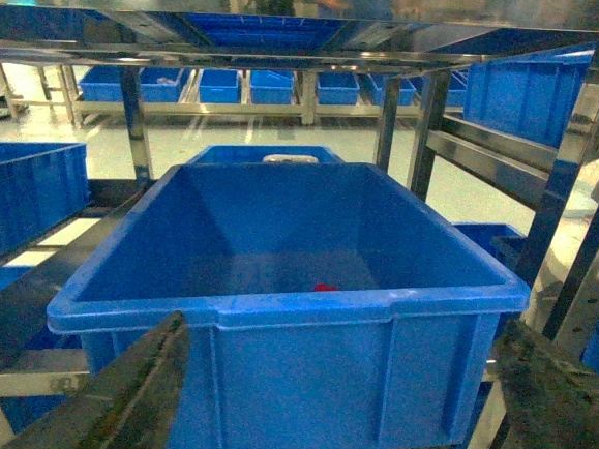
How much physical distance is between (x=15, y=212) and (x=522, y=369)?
36.86 inches

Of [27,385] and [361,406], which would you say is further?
[27,385]

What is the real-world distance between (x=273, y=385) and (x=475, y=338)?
0.523ft

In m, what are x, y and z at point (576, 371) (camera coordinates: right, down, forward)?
(0.053, 0.028, 0.077)

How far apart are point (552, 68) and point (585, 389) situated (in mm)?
917

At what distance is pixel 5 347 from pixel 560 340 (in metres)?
0.698

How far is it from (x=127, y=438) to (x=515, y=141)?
842 millimetres

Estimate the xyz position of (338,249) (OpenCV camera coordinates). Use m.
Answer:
(0.075, 0.049, 0.786)

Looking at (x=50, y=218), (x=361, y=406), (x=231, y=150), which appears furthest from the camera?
(x=231, y=150)

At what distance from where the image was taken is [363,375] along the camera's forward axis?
1.046ft

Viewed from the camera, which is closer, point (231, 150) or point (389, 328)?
point (389, 328)

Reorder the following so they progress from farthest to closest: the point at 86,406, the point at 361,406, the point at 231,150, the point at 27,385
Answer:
the point at 231,150, the point at 27,385, the point at 361,406, the point at 86,406

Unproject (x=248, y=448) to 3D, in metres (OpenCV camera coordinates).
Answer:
(-0.042, 0.185, 0.336)

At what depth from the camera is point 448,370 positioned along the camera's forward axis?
13.11 inches

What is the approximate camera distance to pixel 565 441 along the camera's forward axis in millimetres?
75

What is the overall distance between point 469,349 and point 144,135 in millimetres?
984

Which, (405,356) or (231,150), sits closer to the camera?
(405,356)

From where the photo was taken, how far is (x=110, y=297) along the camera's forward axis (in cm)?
34.8

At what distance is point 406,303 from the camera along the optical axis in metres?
0.289

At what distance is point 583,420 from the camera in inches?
2.76

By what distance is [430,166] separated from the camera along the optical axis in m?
1.115

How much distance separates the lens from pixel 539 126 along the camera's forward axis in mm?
833

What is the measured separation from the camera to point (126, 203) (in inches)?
38.13
